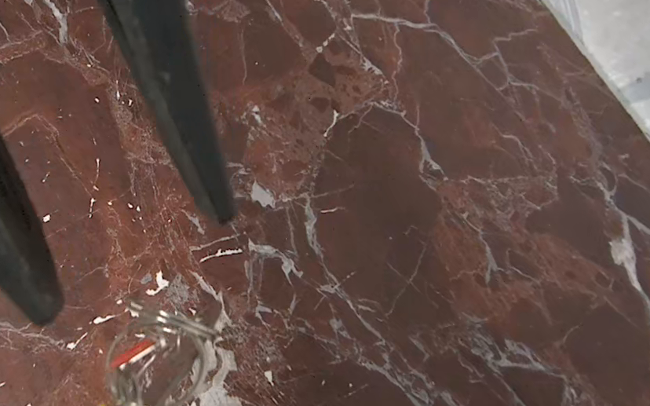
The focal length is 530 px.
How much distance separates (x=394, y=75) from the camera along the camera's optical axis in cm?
50.5

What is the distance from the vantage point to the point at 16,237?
72mm

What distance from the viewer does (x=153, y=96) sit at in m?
0.07

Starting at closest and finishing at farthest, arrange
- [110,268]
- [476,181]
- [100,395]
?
1. [100,395]
2. [110,268]
3. [476,181]

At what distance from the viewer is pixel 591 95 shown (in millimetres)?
592

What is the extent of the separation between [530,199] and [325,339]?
0.22 metres

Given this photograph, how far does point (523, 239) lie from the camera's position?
1.610ft

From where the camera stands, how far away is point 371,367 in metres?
0.39

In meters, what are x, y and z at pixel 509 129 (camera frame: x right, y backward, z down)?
(0.144, -0.532, -0.061)

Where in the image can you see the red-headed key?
(131, 352)

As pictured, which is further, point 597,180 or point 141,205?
point 597,180

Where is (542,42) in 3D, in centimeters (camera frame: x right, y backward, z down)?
(19.0, -59.7, -14.5)

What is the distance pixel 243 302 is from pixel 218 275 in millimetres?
24

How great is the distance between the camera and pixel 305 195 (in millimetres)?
420

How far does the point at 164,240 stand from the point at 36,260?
0.941 feet

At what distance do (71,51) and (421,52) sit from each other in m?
0.31

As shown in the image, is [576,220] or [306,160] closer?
[306,160]

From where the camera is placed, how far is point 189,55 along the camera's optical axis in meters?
0.07
